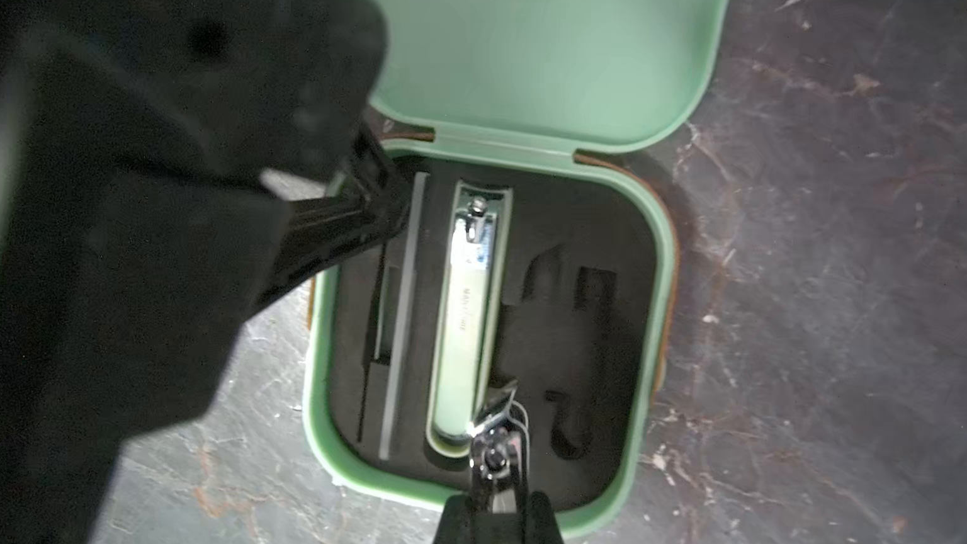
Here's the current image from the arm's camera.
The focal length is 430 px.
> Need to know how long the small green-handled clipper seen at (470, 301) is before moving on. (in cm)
About 8.8 centimeters, I think.
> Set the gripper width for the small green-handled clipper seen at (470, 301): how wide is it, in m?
0.019 meters, roughly.
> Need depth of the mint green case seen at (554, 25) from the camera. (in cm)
Roughly 13.6 centimeters from the viewpoint.
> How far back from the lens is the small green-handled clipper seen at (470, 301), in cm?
It's about 14.3 centimeters away.
